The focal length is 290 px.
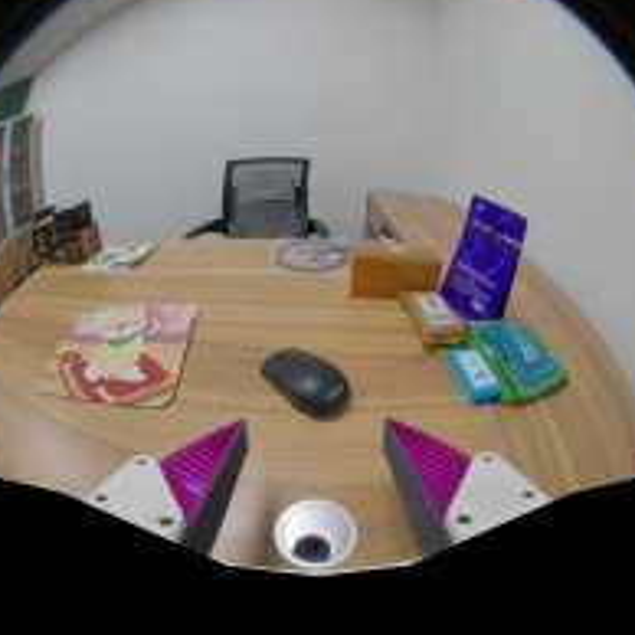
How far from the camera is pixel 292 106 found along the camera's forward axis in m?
1.32

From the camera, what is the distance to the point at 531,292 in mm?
536

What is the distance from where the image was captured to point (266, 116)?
1357 mm

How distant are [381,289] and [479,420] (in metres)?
0.27

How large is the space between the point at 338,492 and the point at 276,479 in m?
0.06

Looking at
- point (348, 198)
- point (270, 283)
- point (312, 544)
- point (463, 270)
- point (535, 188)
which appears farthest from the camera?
point (348, 198)

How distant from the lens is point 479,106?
849 millimetres

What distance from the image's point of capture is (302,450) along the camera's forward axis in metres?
0.26

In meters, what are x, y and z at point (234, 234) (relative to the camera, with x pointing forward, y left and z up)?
(1.171, 0.361, 0.362)

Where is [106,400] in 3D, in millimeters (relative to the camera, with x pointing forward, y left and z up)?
(268, 259, -103)

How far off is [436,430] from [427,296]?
0.23 meters

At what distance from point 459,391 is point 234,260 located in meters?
0.49

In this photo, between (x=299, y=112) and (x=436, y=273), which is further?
(x=299, y=112)

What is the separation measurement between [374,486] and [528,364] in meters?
0.27

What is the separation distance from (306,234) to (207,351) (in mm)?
953

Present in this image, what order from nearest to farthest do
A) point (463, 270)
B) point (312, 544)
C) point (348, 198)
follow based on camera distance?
point (312, 544) < point (463, 270) < point (348, 198)

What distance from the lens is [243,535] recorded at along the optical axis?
18.0 centimetres

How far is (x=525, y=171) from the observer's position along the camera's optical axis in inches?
26.78

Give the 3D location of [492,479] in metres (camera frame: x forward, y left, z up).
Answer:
(0.078, -0.065, -0.061)

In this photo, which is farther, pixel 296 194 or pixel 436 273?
pixel 296 194

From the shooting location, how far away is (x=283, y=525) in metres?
0.19

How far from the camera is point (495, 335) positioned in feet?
1.17

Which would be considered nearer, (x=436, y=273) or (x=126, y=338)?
(x=126, y=338)
